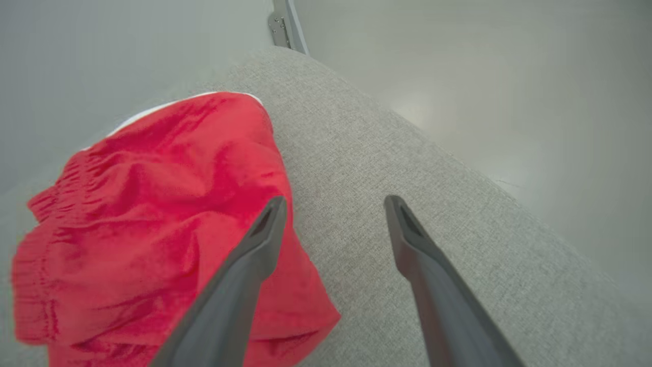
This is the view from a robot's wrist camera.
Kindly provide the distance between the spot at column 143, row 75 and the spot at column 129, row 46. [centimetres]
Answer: 5.0 cm
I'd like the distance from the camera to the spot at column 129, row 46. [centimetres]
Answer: 38.1 cm
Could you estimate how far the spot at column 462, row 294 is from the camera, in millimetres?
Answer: 63 mm
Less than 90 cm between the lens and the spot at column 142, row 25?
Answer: yep
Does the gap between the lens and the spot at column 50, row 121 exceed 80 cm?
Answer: nope
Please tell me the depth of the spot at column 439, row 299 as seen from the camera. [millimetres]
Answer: 64 mm
